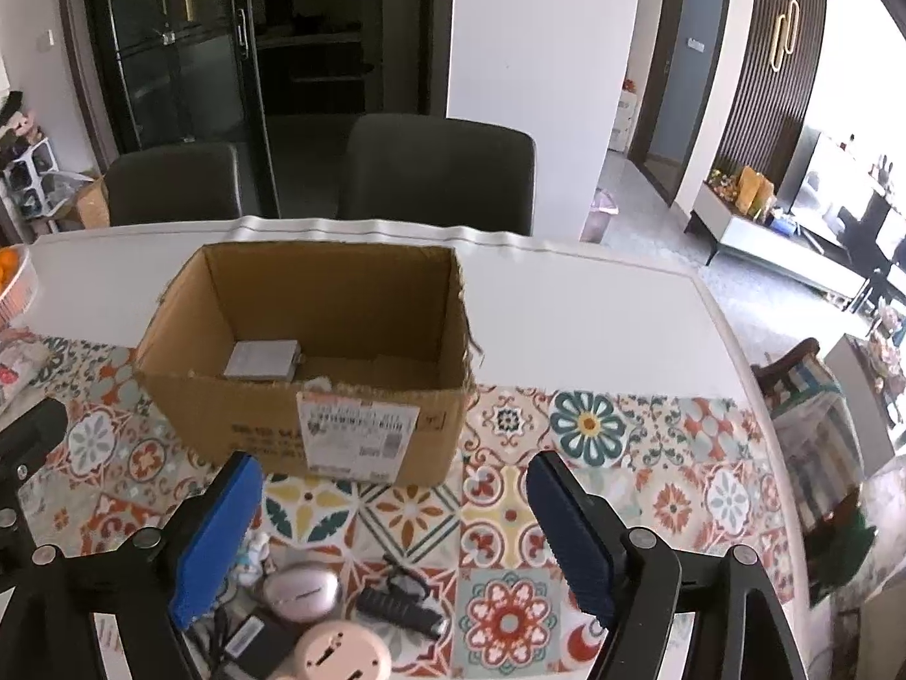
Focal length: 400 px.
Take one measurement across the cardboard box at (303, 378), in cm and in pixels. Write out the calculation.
True size ≈ 20.3 cm
Edges: (298, 475), (311, 242)
Apparent size = √((311 - 298)² + (475 - 242)²) = 233 px
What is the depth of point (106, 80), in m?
1.135
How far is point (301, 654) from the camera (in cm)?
22.6
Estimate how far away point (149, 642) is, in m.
0.044
